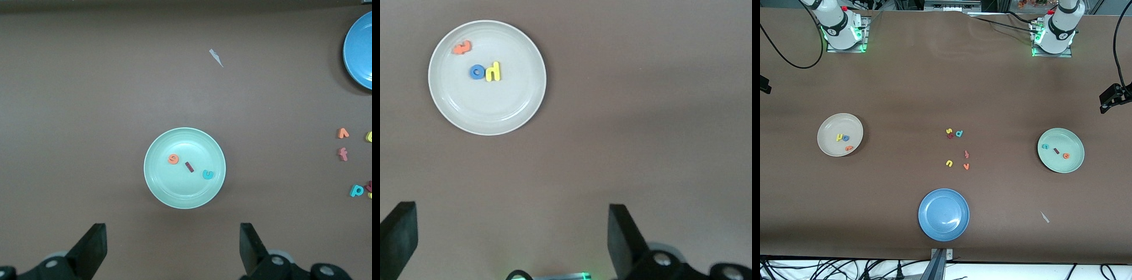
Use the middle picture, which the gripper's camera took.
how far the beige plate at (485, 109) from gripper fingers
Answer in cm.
42.8 centimeters.
